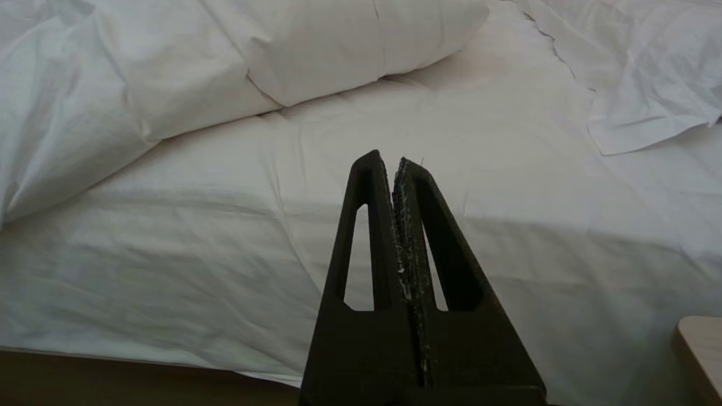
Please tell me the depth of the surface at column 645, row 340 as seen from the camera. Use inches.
17.0
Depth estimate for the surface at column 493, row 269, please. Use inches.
16.6
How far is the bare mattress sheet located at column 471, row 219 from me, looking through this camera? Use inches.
16.2
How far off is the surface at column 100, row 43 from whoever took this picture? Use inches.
16.7
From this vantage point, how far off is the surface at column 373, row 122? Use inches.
20.6
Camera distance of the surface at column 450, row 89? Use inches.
23.8
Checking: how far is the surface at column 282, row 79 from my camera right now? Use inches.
19.4
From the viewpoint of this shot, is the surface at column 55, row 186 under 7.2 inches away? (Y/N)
N.
